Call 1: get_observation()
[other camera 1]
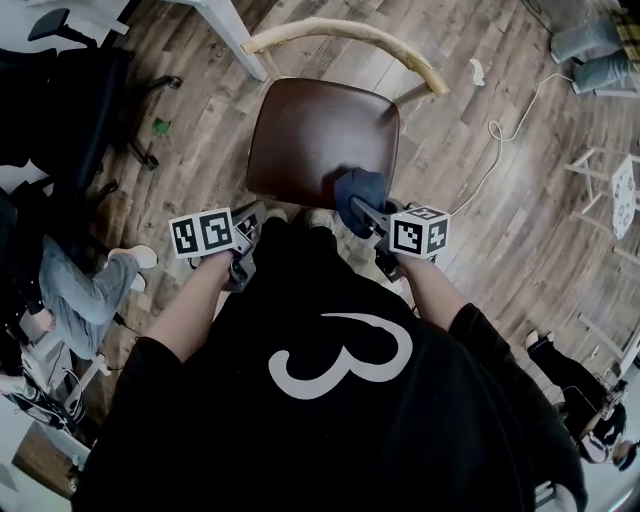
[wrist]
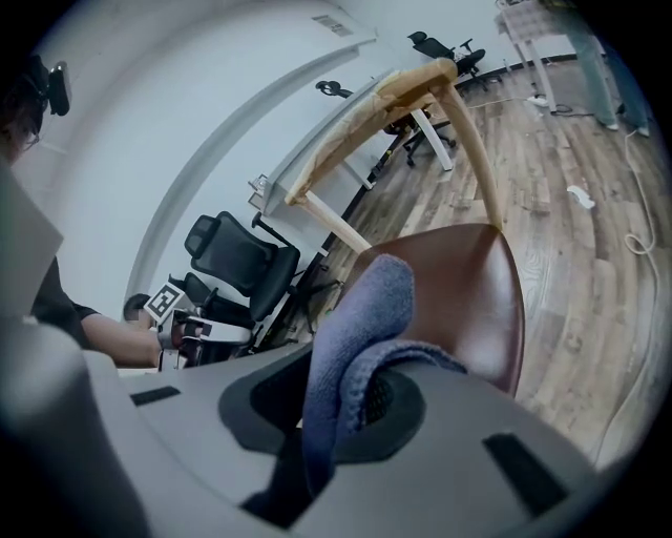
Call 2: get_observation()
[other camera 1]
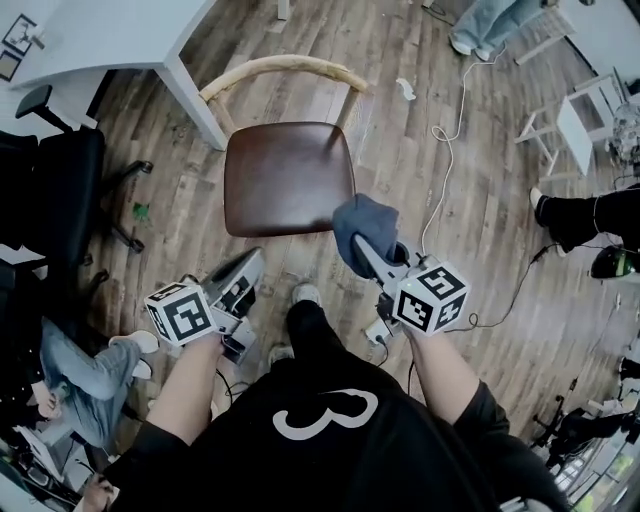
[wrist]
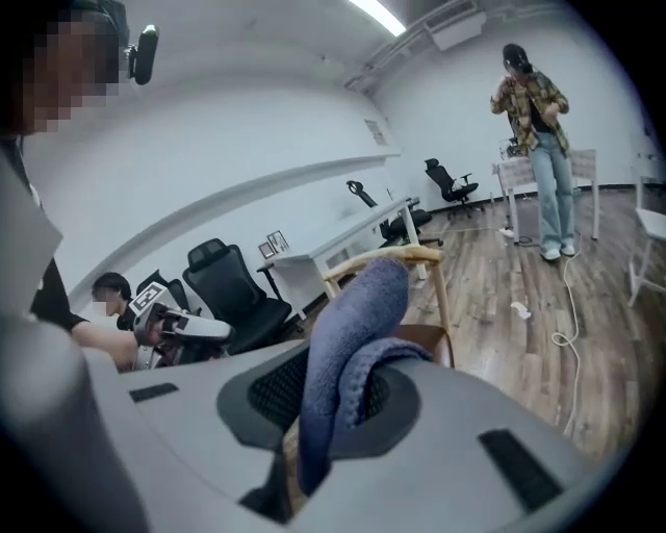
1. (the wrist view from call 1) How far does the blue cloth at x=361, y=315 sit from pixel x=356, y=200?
approx. 180 centimeters
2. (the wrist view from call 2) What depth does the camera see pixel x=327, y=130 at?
approx. 178 centimeters
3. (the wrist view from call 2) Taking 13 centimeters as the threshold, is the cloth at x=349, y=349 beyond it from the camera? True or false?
false
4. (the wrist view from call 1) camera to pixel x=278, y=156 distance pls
approx. 125 centimeters
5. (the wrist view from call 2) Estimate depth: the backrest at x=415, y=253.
approx. 38 centimeters
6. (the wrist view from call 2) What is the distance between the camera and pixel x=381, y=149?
approx. 242 centimeters
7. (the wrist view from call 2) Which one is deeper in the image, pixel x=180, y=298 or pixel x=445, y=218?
pixel x=445, y=218
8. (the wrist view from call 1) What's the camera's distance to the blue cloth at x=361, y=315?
approx. 7 centimeters
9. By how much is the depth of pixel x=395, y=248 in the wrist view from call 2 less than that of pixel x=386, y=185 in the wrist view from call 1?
97 centimeters
